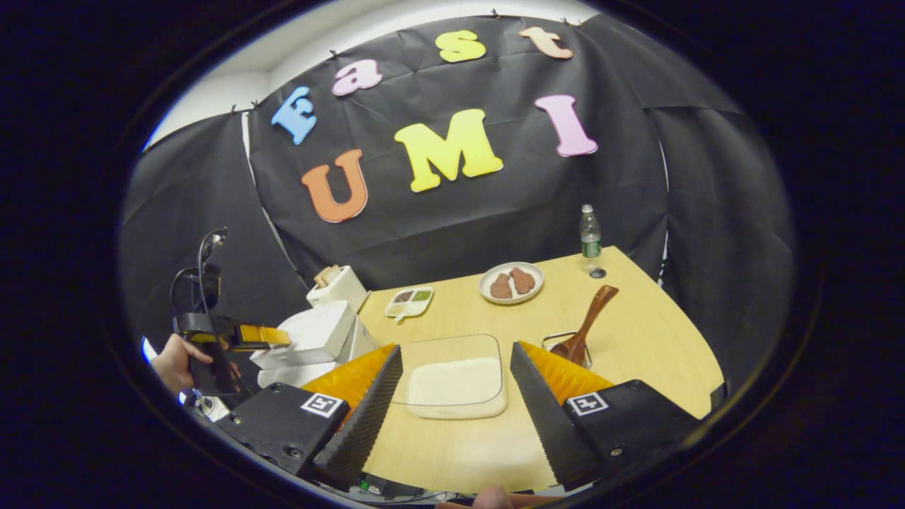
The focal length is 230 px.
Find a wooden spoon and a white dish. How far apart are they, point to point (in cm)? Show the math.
Wooden spoon: pixel (570, 348), depth ≈ 30.5 cm
White dish: pixel (491, 274), depth ≈ 76.8 cm
Gap across the image ≈ 11.9 cm
Depth gap = 76.8 - 30.5 = 46.3 cm
Straight-line distance = sqrt(gap across the image^2 + depth gap^2) = sqrt(11.9^2 + 46.3^2) = 47.8 cm
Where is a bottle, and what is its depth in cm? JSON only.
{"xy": [589, 232], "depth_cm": 55.6}
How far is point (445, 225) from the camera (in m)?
0.870
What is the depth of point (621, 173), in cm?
67.3
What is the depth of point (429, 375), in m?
0.427
